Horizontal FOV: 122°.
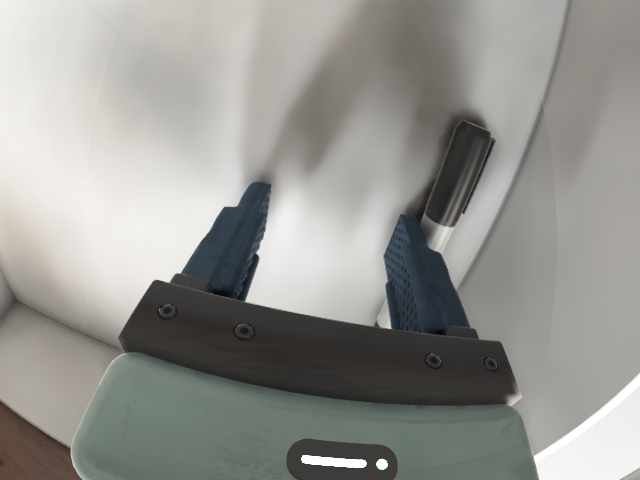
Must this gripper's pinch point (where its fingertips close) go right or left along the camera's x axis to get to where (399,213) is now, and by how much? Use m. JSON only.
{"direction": "right", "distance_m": 0.036}

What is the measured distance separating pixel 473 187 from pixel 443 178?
0.059 ft

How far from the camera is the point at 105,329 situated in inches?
9.01

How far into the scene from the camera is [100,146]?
0.137 m

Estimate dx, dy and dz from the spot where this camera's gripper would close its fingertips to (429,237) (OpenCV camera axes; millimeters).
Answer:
(48, 8, -12)

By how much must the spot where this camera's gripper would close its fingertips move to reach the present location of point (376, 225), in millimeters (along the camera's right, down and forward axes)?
(24, 2, 4)

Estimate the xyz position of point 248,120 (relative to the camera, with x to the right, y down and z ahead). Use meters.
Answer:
(-0.033, -0.056, 0.131)

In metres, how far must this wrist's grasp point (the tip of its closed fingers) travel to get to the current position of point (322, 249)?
0.021

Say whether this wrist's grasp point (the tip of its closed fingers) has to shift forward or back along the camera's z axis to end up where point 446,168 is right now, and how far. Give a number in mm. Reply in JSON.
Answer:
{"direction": "back", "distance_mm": 27}

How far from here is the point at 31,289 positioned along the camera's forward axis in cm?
21.4

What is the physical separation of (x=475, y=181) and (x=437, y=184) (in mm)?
19

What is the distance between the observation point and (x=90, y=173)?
14.6 cm

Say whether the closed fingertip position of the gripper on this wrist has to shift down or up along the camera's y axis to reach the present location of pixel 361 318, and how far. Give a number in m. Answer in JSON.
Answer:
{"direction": "down", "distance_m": 0.062}

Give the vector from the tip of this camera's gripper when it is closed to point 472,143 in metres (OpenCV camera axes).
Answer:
(0.060, -0.032, -0.040)

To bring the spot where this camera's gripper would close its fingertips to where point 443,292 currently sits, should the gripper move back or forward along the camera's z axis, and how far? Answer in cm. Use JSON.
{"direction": "back", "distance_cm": 5.3}

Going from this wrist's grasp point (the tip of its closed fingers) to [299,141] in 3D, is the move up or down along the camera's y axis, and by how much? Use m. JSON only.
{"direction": "up", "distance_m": 0.037}

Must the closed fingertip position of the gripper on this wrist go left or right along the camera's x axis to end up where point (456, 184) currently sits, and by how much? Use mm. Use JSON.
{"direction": "right", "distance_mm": 56}

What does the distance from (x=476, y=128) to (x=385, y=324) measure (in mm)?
122

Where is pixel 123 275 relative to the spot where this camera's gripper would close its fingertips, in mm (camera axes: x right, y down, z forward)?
(-150, 35, 35)

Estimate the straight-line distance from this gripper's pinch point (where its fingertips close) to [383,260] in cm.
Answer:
4.0
